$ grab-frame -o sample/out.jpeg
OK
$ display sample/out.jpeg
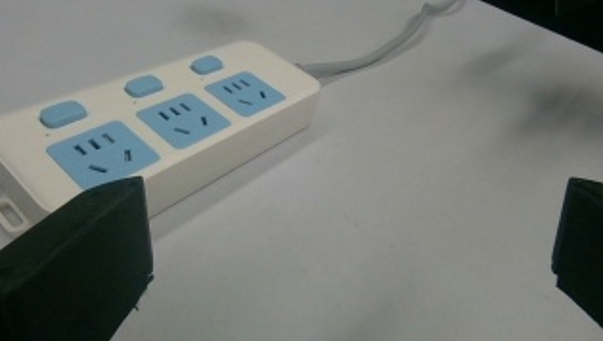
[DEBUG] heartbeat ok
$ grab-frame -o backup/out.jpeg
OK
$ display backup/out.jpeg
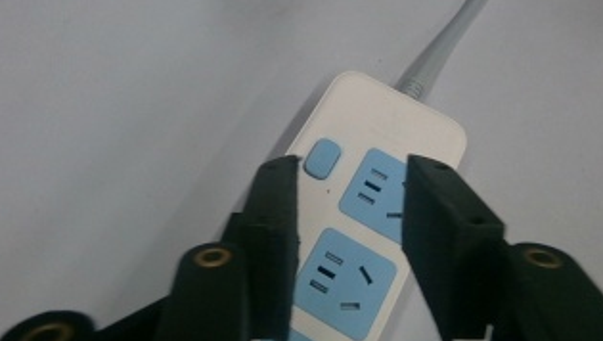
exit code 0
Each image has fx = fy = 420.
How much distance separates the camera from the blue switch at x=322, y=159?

18.7 centimetres

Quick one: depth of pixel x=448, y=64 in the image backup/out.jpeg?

24.2 centimetres

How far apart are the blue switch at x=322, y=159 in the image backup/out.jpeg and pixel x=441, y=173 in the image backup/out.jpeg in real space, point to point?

9.8 centimetres

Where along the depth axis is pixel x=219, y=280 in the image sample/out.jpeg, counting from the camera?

18.1 centimetres

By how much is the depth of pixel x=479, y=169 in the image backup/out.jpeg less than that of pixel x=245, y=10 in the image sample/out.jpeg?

16.6 centimetres

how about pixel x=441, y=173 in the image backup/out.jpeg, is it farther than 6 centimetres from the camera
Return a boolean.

true

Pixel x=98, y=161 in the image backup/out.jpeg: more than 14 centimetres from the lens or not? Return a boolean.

true

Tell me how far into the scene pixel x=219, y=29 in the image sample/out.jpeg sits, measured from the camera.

34.7 centimetres

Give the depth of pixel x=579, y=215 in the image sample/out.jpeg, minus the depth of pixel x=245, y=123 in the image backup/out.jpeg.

-15.5 centimetres

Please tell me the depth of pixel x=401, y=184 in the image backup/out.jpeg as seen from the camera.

18.4 centimetres

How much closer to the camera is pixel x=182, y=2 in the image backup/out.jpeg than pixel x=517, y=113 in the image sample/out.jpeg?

9.4 centimetres

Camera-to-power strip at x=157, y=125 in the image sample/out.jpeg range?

20.3 centimetres

